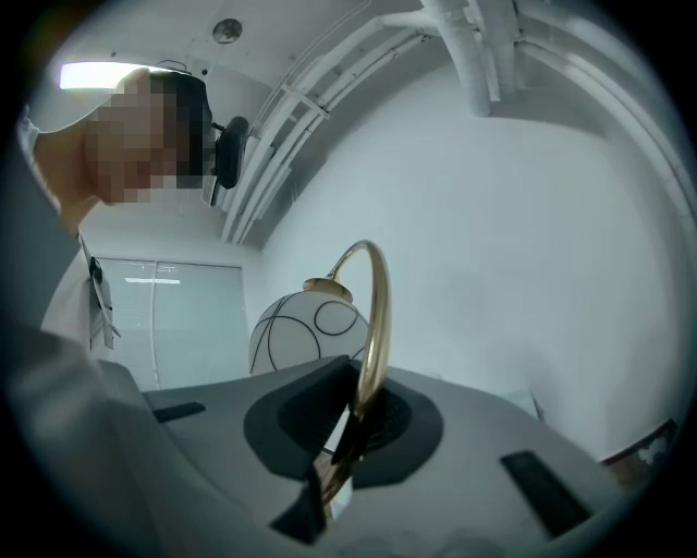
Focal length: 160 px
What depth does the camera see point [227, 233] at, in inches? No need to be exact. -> About 74 inches.
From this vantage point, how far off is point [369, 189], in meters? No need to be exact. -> About 1.04 meters.
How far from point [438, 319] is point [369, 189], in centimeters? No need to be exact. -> About 91 centimeters.
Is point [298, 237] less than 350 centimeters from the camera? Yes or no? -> Yes.
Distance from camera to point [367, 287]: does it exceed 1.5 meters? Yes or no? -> No.
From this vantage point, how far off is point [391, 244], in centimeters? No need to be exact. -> About 92 centimeters.
